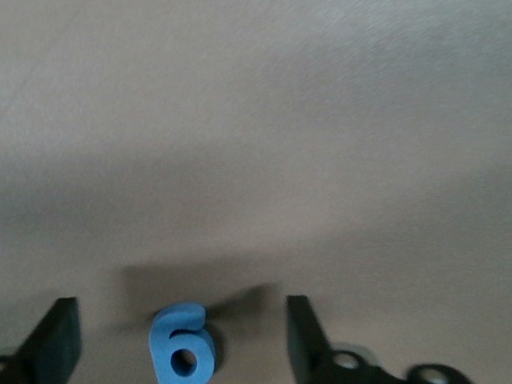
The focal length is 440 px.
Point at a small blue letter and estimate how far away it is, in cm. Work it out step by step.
Pixel: (180, 339)
Edge pixels: (152, 354), (211, 341)
Apparent size = sqrt((211 - 152)^2 + (354 - 341)^2) = 60 px
Real size ≈ 2.4 cm
Distance = focal length * real size / apparent size = 440 * 2.4 / 60 = 17.6 cm
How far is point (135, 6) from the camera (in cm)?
15.9
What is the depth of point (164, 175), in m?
0.166
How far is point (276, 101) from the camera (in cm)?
16.1
